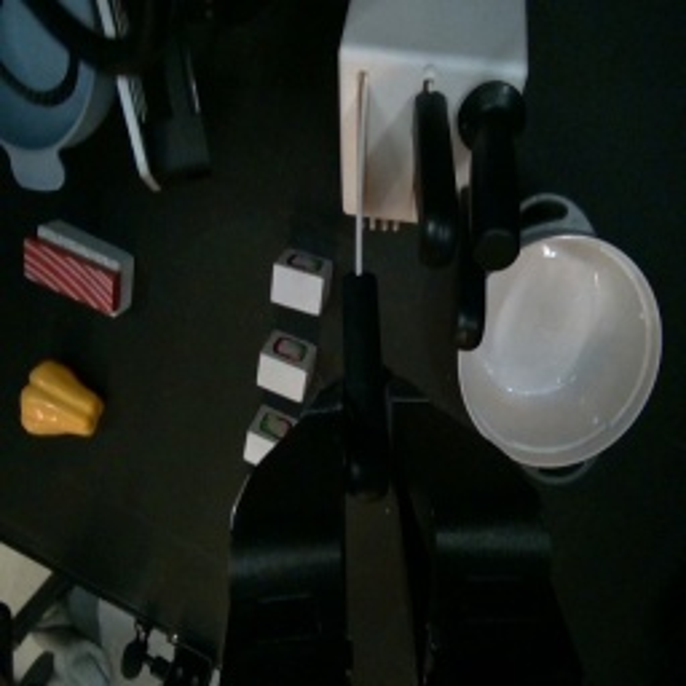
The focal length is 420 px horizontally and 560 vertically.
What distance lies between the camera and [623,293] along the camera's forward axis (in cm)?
25.9

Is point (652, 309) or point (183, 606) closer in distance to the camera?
point (652, 309)

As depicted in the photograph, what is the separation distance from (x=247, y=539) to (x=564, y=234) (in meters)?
0.230

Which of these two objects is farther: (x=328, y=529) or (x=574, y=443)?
(x=574, y=443)

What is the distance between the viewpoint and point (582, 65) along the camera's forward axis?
26.2 centimetres

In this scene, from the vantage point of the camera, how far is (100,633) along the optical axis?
89.3 centimetres

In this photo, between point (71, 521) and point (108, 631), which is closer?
point (71, 521)

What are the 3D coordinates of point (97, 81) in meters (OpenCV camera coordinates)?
(-0.159, -0.129, 0.271)

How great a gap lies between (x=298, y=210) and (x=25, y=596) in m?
1.205

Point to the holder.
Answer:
(430, 41)

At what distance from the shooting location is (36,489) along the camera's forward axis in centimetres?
46.2

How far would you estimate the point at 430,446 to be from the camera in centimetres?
9.1

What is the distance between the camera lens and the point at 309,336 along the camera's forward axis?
34.6 cm

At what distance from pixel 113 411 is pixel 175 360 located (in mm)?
87

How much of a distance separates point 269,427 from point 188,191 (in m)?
0.156

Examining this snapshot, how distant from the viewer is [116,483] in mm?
433

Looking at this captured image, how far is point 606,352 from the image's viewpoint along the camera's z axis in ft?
0.926

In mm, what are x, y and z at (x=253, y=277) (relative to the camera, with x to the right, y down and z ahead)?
(-72, -41, 341)
